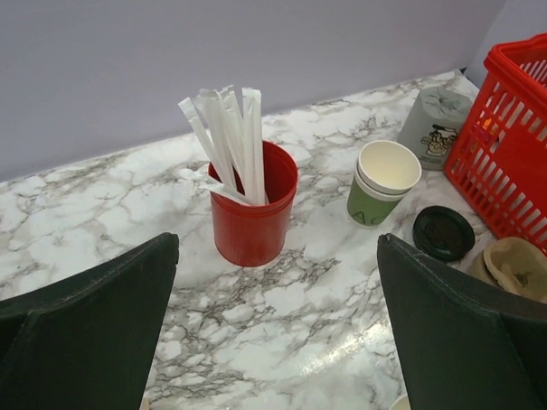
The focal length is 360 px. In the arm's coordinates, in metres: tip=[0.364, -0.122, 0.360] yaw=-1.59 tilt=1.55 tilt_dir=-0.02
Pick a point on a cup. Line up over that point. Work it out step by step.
Cup: at (248, 233)
Spot straight below the gripper: (256, 393)
Offset right in the image ≈ -0.022 m
Offset up in the image ≈ 0.158 m
Image right, in the arm's axes = (cos(yaw), sin(yaw)) = (cos(-1.59), sin(-1.59)) = (-0.019, -1.000)
Image up, in the arm's axes = (-sin(yaw), cos(yaw)) = (1.000, -0.019)
Move = offset right × image right + offset up × image up = -0.022 × (-0.019, -1.000) + 0.158 × (1.000, -0.019) = (0.158, 0.019) m
Target = tip + move = (0.364, -0.122) + (0.158, 0.019) = (0.522, -0.103) m
Distance to move = √(0.158² + 0.019²) = 0.159 m
Lined up before moving (within 0.02 m)? 0.159 ≥ 0.02, so no
